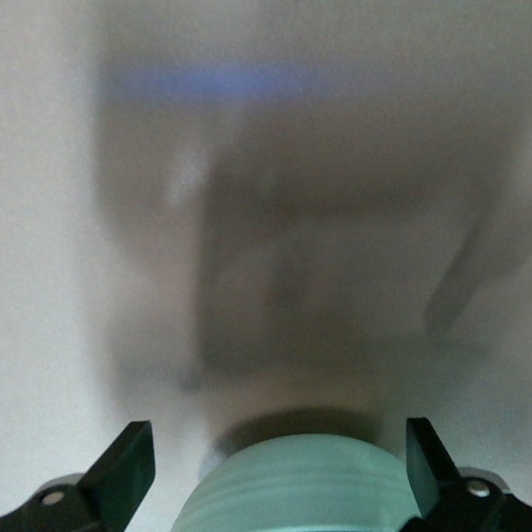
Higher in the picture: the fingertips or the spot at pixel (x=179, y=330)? the spot at pixel (x=179, y=330)
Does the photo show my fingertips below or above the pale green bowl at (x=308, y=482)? above
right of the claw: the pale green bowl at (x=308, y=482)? yes
